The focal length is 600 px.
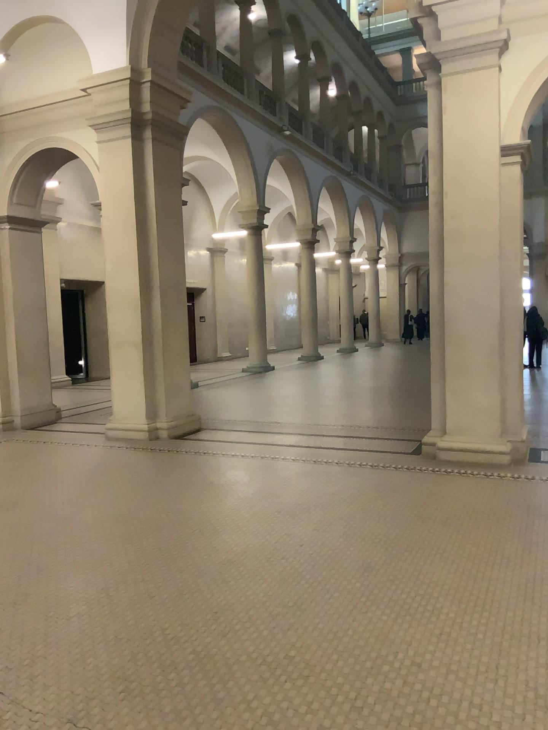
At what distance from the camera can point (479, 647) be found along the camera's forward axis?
2.79 m

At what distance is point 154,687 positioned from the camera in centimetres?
258

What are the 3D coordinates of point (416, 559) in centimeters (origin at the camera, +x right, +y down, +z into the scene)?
(90, 127, 379)

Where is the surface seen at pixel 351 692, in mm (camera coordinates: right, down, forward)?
(322, 1384, 2488)

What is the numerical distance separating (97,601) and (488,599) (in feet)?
7.00

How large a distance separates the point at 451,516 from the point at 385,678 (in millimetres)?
2118

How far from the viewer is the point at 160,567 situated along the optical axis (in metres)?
3.79

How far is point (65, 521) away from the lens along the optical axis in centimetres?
464

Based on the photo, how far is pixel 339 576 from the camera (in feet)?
11.8

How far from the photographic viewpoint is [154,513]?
4.80 metres

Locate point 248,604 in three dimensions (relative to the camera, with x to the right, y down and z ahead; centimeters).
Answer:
(-13, 134, 327)

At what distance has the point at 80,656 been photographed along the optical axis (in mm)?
2828

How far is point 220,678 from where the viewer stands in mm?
2615

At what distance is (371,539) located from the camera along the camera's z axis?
4.14 m
